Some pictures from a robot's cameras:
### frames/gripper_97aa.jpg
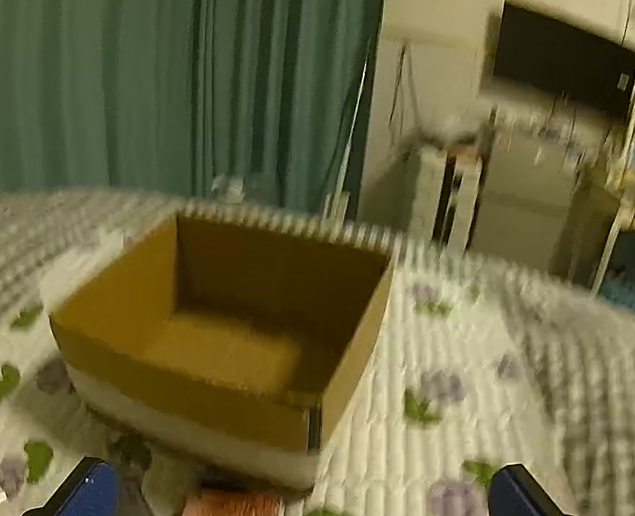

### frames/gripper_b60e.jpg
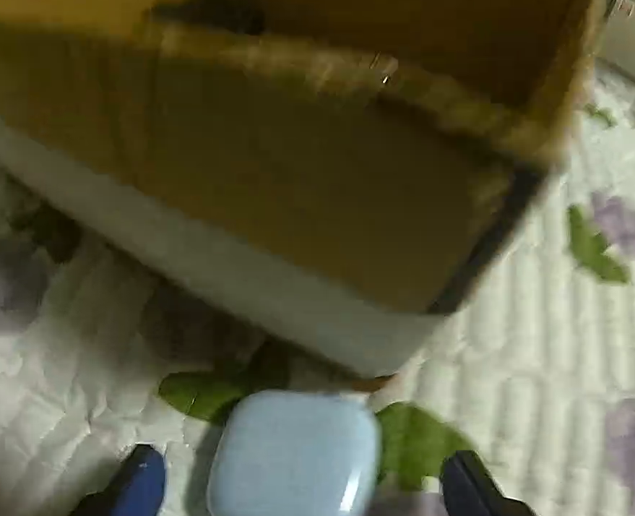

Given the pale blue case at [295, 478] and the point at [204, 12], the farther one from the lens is the point at [204, 12].
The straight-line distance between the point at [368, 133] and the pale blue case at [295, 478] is 90 millimetres.
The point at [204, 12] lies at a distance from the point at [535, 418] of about 233 millimetres.
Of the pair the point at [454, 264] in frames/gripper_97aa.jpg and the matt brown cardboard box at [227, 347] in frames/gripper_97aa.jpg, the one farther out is the point at [454, 264] in frames/gripper_97aa.jpg.
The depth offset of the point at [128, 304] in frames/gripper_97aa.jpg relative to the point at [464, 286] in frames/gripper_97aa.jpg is -173 millimetres.
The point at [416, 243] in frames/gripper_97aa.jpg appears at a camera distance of 649 millimetres.
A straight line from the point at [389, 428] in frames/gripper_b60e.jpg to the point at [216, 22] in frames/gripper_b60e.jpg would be 196 millimetres long.
